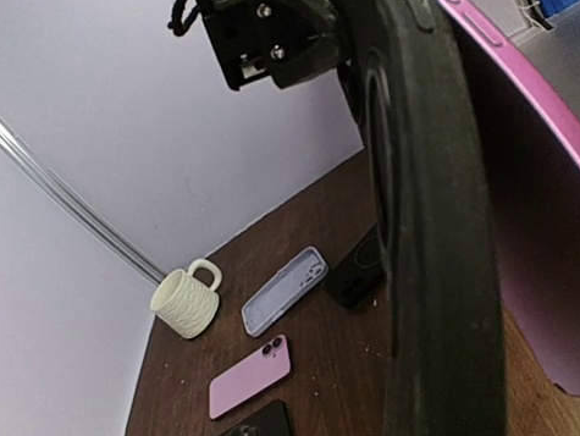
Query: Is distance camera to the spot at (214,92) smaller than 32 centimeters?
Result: no
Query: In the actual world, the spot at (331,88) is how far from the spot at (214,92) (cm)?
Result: Just about 22.2 centimeters.
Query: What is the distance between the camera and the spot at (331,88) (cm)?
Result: It's roughly 73.9 centimeters from the lens.
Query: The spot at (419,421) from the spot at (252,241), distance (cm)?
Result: About 74.9 centimeters, straight-line.
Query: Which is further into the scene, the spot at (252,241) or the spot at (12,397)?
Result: My answer is the spot at (252,241).
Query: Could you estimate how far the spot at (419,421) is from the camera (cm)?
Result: Roughly 4.9 centimeters.
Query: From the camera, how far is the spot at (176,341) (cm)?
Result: That's 72.4 centimeters.
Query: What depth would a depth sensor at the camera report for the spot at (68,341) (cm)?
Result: The camera is 68.7 centimeters from the spot at (68,341).
